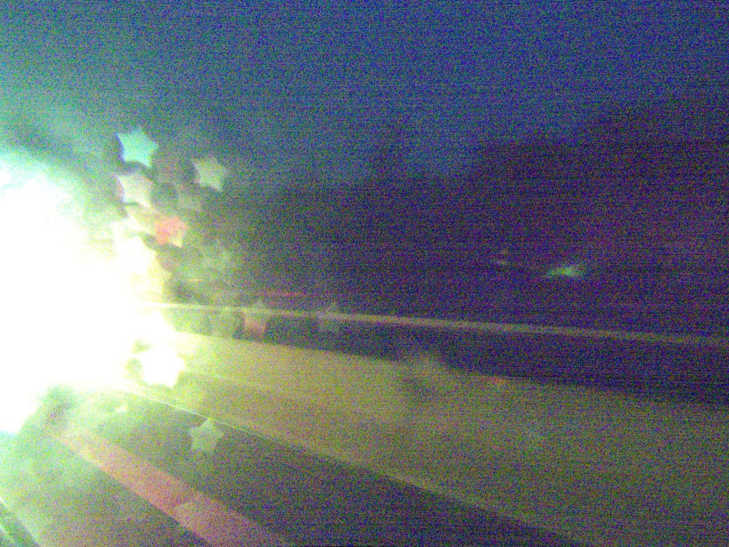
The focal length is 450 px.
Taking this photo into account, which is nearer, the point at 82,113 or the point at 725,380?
the point at 82,113

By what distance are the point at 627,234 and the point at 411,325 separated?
87.4 ft

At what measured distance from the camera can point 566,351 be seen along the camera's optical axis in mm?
4418

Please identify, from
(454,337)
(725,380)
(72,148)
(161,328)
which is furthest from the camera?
(161,328)

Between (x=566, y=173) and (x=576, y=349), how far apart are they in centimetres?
3061

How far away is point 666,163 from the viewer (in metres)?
26.0

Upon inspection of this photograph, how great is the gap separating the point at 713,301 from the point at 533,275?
15840 mm

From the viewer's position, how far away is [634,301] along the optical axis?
730 inches

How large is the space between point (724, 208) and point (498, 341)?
92.8 ft

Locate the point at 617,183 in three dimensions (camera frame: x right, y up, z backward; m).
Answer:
(16.83, 5.84, -30.95)

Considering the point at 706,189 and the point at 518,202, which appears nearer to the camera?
the point at 706,189

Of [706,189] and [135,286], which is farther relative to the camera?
[135,286]

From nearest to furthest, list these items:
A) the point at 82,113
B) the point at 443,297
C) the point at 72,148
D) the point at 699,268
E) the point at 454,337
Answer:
1. the point at 82,113
2. the point at 72,148
3. the point at 454,337
4. the point at 443,297
5. the point at 699,268

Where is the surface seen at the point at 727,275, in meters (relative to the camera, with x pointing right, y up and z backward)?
(18.16, -0.08, -23.49)

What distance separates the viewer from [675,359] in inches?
154

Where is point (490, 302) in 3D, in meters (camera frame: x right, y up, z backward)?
(6.11, -1.37, -22.23)

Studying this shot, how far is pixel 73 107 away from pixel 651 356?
14.6ft

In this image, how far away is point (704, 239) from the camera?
2768cm

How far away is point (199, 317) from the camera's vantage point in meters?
8.50

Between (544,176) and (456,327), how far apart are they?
95.2 feet

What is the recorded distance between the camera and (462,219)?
32.2 metres

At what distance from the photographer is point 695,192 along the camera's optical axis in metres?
28.0

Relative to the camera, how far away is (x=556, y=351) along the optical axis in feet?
14.8
